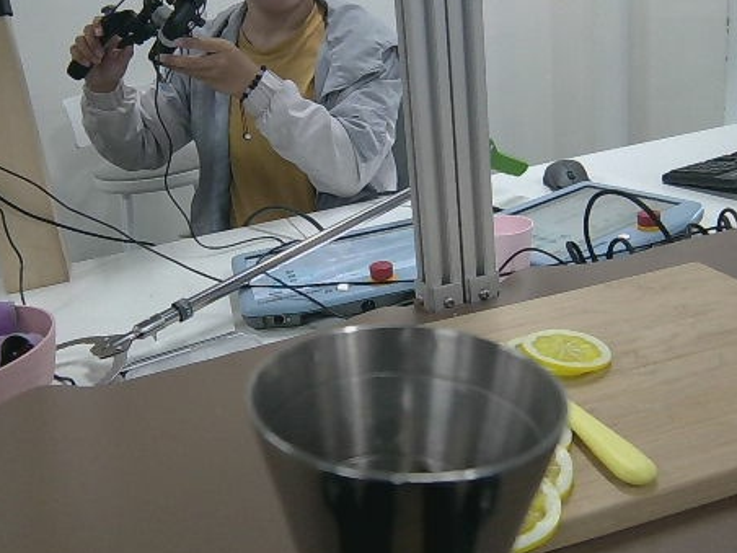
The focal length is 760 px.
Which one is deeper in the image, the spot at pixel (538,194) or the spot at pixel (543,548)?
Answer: The spot at pixel (538,194).
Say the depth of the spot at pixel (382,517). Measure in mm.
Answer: 99 mm.
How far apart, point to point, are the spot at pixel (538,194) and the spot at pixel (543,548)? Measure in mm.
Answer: 958 mm.
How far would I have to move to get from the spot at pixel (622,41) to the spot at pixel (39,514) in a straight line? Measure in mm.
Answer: 2546 mm.
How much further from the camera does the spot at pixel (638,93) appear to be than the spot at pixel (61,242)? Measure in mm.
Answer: 1464 mm.
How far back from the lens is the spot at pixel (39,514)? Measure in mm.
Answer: 451 mm.
